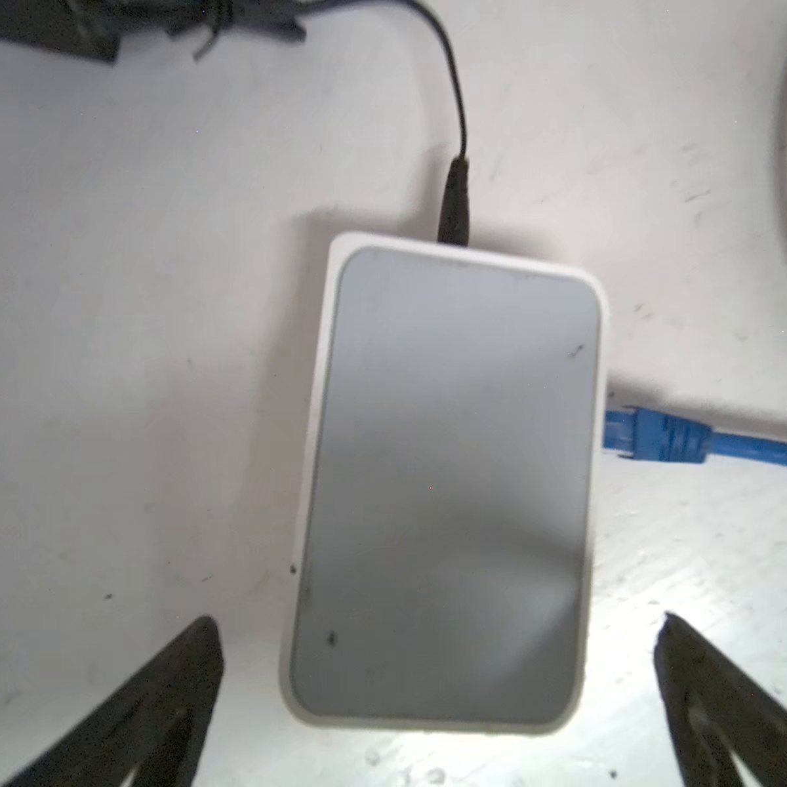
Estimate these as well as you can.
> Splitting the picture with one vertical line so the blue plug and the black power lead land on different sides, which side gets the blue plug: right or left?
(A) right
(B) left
A
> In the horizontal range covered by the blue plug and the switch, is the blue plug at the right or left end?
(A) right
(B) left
A
